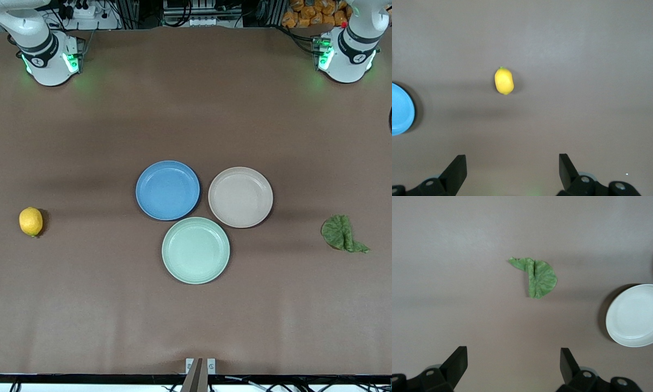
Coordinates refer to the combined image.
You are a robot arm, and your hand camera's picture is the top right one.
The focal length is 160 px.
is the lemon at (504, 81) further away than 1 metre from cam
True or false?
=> False.
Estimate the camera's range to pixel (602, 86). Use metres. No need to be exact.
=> Roughly 0.56 metres.
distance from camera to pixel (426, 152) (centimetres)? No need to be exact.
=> Roughly 61 centimetres.
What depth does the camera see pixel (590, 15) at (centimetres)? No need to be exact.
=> Roughly 51 centimetres.
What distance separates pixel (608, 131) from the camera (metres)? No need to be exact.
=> Roughly 0.59 metres.
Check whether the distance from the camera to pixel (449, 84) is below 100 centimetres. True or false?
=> True.
